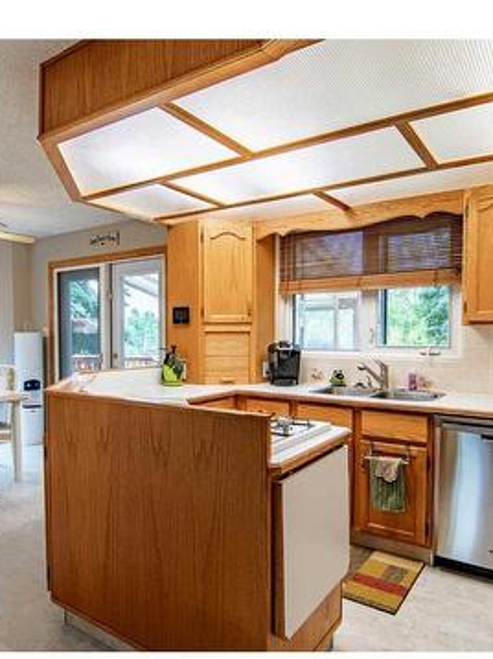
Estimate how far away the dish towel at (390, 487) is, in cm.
259.0
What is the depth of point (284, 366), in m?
3.535
